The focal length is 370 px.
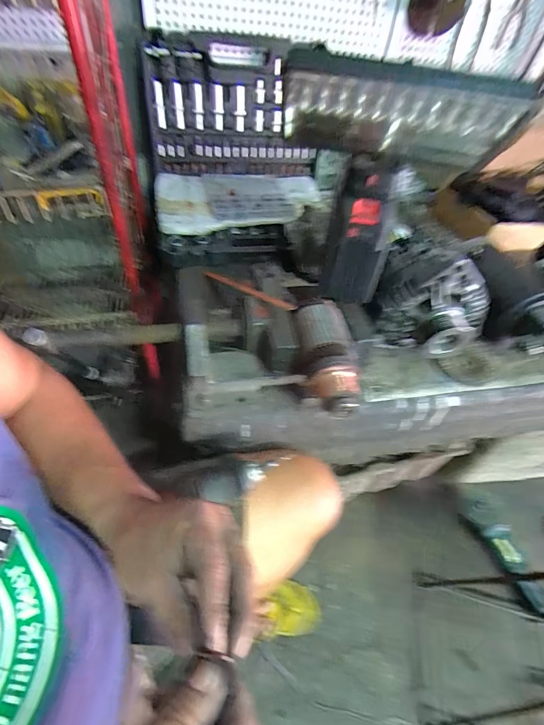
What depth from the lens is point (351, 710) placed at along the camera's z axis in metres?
0.730

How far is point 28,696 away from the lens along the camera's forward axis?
25.1 cm

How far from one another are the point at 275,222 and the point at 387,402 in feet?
1.391

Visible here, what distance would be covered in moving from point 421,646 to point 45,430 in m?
0.897

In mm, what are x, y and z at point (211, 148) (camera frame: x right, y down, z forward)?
(-132, -469, 809)

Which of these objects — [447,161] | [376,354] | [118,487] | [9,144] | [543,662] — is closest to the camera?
[118,487]

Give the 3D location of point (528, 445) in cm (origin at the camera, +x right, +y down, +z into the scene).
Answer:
(61.1, 19.8, 88.2)

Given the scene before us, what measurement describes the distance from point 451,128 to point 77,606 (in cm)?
54.6

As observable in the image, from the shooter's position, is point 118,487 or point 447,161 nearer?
point 118,487

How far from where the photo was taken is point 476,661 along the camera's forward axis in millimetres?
800

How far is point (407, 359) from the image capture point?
60.2 centimetres

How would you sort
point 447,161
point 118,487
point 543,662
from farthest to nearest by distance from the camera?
point 543,662, point 447,161, point 118,487

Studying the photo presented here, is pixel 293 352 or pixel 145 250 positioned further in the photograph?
pixel 145 250

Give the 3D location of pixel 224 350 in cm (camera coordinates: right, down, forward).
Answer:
(-6.8, -1.7, 52.7)

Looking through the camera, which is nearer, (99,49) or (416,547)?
(99,49)

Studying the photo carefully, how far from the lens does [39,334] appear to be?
0.445 metres

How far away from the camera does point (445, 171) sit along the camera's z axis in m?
0.882

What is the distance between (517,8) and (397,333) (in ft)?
2.611

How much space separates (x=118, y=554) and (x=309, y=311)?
34.2cm

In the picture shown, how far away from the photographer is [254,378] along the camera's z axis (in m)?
0.500

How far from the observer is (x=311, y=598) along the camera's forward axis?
2.749 ft

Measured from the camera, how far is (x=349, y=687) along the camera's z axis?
29.60 inches

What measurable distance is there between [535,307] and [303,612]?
0.754 m
